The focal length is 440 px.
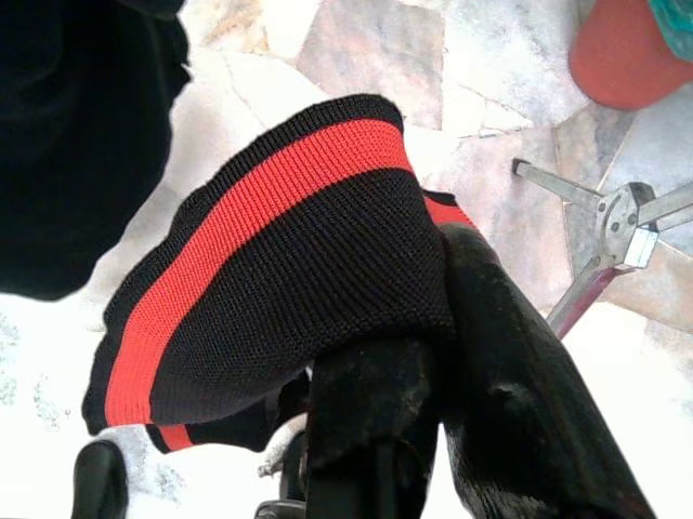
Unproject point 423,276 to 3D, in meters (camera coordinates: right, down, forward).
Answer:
(0.011, 0.003, 0.062)

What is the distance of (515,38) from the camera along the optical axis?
2.770 feet

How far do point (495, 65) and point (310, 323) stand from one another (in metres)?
0.899

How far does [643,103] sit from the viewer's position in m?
0.787

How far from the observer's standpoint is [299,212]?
66 millimetres

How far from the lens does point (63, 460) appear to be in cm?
65.8

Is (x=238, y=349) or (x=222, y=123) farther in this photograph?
(x=222, y=123)

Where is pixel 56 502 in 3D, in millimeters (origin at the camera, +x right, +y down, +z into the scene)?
(-430, 363, 648)

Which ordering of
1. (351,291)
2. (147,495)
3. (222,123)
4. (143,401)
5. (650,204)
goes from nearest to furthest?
(351,291) → (143,401) → (650,204) → (147,495) → (222,123)

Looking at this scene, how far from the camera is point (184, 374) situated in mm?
84

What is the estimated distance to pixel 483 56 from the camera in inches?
32.79

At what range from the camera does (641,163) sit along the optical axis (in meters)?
0.800

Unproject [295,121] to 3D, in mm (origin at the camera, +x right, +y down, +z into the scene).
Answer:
(-9, -21, 70)

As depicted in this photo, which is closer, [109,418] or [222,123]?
[109,418]

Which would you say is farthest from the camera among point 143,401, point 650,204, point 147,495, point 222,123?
point 222,123

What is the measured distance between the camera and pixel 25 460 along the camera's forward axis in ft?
2.157

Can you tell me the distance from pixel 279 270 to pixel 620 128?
36.97 inches

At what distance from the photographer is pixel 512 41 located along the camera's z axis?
2.765 ft

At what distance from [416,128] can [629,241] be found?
1.548 feet

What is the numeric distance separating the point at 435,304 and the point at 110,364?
77mm

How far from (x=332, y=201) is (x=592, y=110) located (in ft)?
3.017

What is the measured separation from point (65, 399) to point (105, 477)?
0.141 metres
